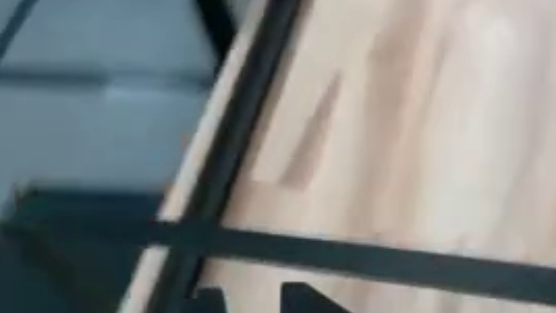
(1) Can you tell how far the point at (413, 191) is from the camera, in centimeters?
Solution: 39.9 cm
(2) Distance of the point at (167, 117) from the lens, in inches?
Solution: 65.7 in
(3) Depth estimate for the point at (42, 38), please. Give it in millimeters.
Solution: 1995 mm
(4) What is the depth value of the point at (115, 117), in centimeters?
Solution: 171.0 cm
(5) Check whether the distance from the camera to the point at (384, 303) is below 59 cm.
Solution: Yes
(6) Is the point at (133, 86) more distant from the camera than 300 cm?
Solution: No
